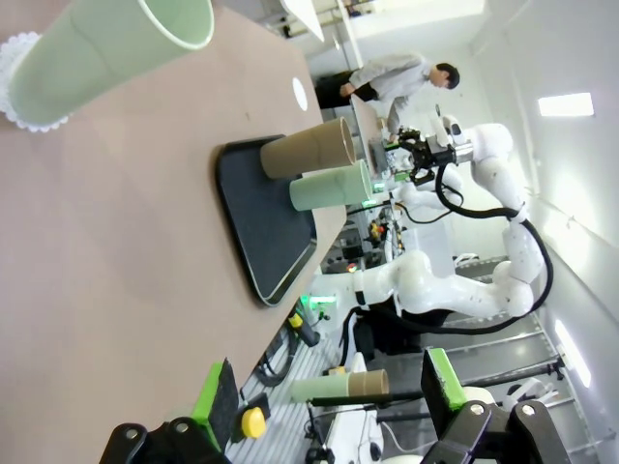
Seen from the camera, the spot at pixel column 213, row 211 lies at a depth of 45.9cm.
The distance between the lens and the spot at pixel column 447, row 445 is 7.4cm.
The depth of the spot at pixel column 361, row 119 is 241.3cm.
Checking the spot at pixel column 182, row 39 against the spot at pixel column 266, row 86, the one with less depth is the spot at pixel column 182, row 39.
